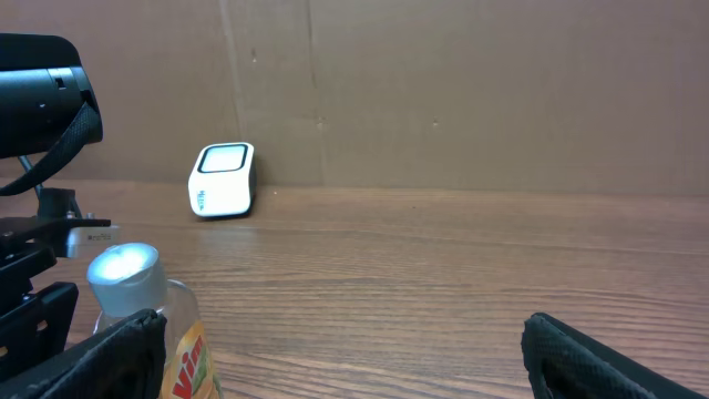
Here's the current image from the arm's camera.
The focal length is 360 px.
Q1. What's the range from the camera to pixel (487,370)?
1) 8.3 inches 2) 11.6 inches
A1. 2)

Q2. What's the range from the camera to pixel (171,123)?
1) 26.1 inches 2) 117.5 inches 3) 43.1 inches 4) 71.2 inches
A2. 1)

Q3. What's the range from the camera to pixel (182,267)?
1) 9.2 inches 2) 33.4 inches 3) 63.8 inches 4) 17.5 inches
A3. 4)

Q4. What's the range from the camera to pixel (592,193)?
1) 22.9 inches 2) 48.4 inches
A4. 1)

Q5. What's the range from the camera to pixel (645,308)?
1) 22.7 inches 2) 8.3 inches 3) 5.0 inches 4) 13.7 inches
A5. 4)

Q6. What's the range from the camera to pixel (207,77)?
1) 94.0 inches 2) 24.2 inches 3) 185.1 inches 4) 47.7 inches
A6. 2)

